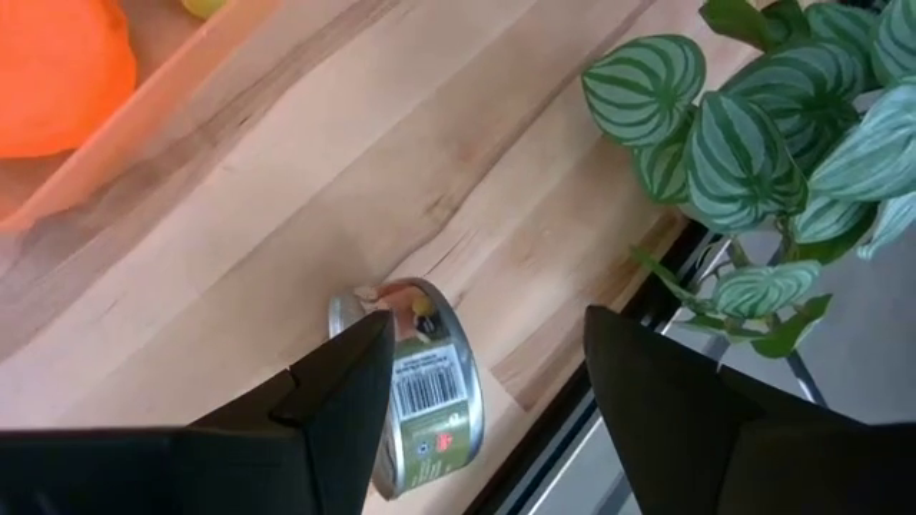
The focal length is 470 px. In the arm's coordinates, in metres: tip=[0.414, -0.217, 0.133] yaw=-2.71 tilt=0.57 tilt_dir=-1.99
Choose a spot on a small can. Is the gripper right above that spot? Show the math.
Small can: at (417, 396)
Where the gripper would land: (403, 309)
Error right in the image ≈ 0.001 m
Error up in the image ≈ -0.029 m
Image right, in the arm's axes = (cos(yaw), sin(yaw)) = (cos(-2.71), sin(-2.71)) = (-0.908, -0.418)
Image up, in the arm's axes = (-sin(yaw), cos(yaw)) = (0.418, -0.908)
Move = error right × image right + error up × image up = 0.001 × (-0.908, -0.418) + (-0.029) × (0.418, -0.908) = (-0.013, 0.026) m
Target = tip + move = (0.414, -0.217) + (-0.013, 0.026) = (0.401, -0.191) m
Length of the move = √((-0.013)² + 0.026²) = 0.029 m
Lined up (within 0.02 m)? 0.029 ≥ 0.02, so no
